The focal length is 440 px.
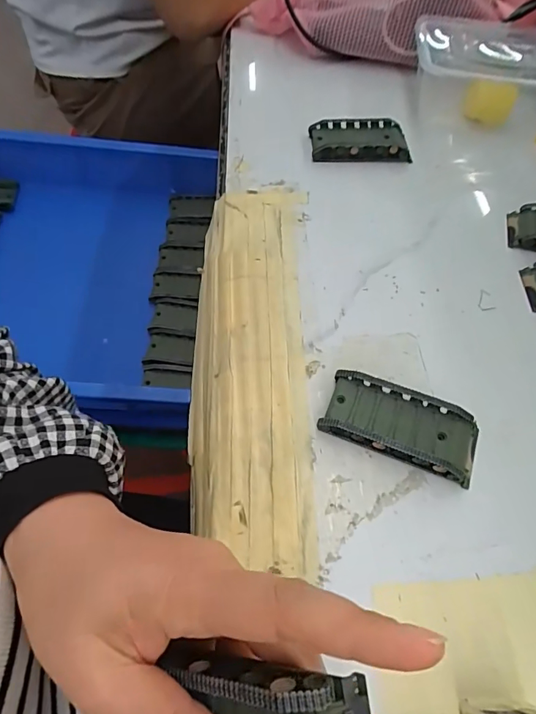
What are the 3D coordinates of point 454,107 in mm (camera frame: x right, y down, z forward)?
(192, -257, 450)

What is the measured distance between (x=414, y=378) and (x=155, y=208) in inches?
18.70

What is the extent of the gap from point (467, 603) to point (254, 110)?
453 millimetres

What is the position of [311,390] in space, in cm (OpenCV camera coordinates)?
(3.0, 2.3, 29.9)

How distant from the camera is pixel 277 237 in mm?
364

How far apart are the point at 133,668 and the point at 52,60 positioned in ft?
2.803

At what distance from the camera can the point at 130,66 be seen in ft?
2.298

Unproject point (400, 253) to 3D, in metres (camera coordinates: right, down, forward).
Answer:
(0.111, -0.086, 0.366)

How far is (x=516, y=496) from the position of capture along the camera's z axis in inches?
10.70

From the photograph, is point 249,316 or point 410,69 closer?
point 249,316

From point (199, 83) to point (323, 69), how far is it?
0.289 m

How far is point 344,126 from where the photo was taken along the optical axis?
432 mm

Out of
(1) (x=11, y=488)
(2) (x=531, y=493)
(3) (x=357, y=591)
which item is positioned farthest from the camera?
(2) (x=531, y=493)

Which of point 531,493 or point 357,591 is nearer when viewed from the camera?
point 357,591

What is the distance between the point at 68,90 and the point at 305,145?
542mm

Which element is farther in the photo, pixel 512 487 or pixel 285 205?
pixel 285 205

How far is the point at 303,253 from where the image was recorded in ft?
1.189

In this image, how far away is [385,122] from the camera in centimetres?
43.0

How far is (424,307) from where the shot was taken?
1.117ft

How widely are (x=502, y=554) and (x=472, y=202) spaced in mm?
303

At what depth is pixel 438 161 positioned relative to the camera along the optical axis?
429 mm

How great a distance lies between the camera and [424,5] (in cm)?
47.0

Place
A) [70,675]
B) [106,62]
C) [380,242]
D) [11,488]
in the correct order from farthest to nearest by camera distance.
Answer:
[106,62]
[380,242]
[11,488]
[70,675]
